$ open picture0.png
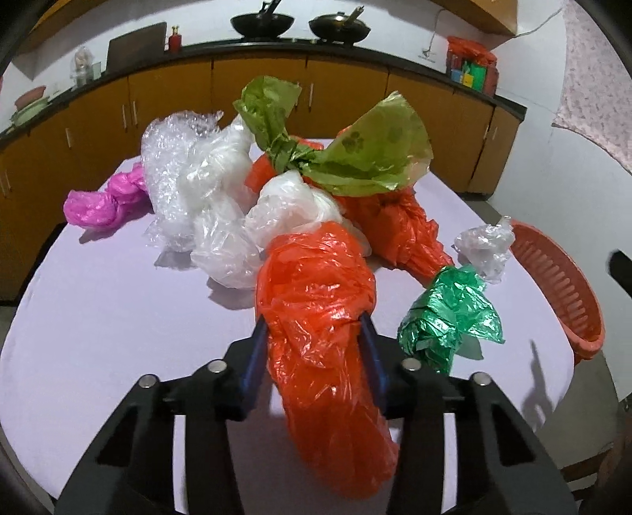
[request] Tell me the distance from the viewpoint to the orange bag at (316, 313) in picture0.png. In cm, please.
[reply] 10.1 centimetres.
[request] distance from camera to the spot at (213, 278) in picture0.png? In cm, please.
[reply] 13.4 centimetres.
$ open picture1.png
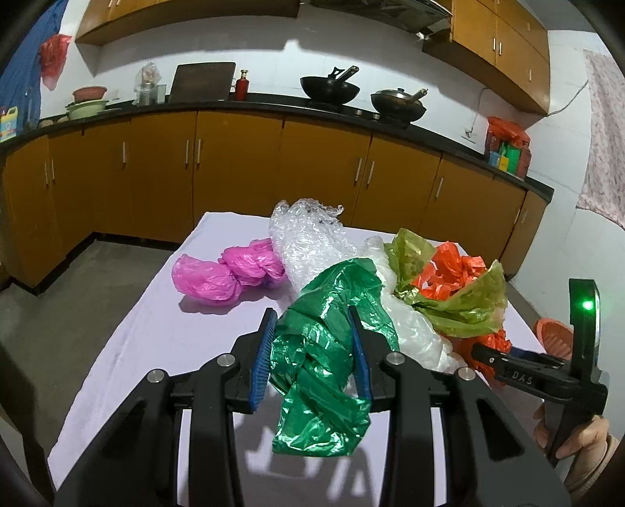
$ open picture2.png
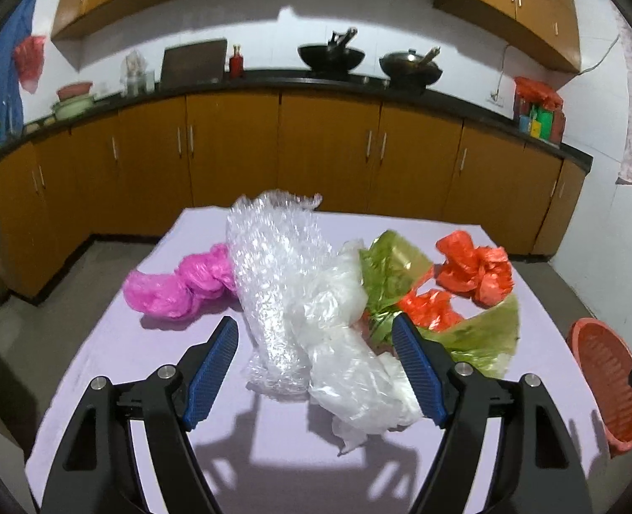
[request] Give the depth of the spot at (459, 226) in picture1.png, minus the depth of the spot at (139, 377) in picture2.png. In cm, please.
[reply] 100.4 centimetres.
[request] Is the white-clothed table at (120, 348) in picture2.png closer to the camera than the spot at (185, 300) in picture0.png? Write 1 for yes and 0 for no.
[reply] 0
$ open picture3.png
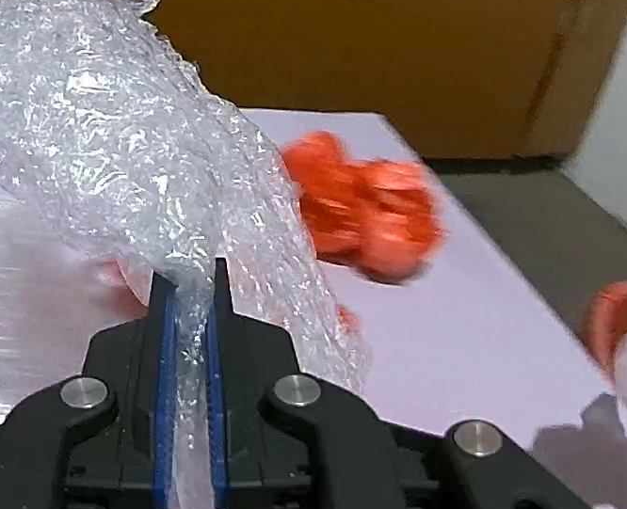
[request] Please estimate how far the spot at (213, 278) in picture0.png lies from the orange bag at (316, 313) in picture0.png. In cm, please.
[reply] 6.9 centimetres.
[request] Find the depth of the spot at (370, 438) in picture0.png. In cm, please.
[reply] 7.7 centimetres.
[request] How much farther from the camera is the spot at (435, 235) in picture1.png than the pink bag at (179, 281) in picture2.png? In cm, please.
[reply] 97.3 centimetres.
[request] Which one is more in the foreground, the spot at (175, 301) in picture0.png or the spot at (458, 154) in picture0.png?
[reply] The spot at (175, 301) in picture0.png.
